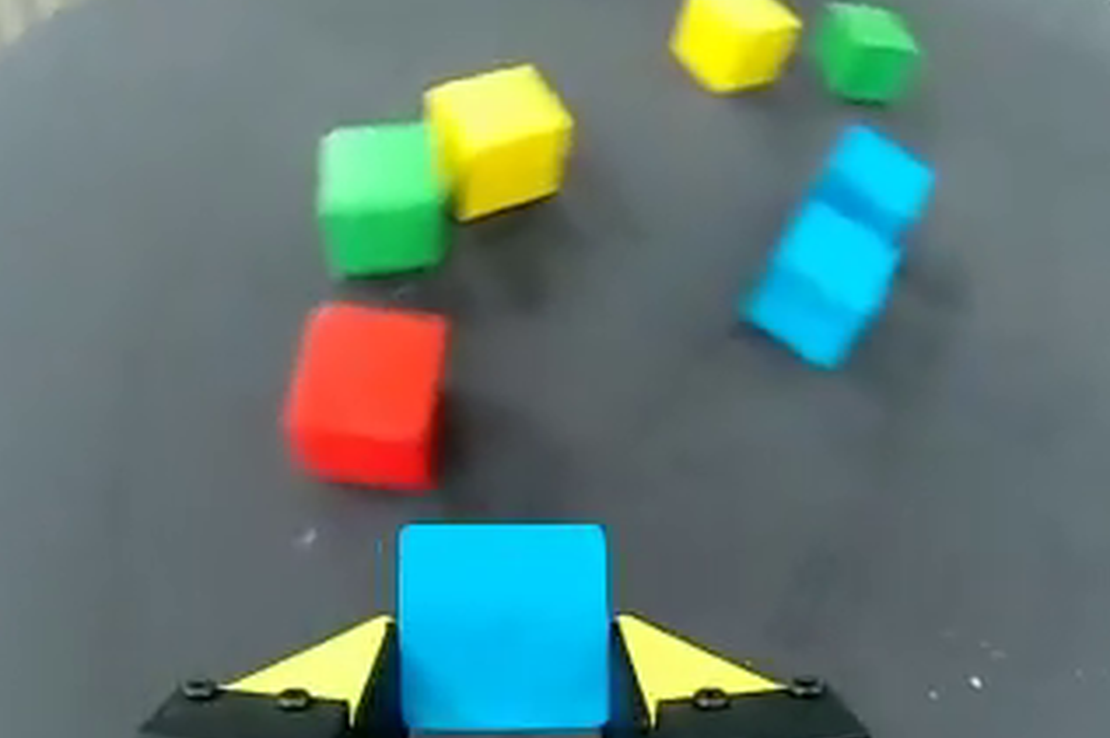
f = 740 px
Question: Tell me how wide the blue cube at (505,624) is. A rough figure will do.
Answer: around 3 cm

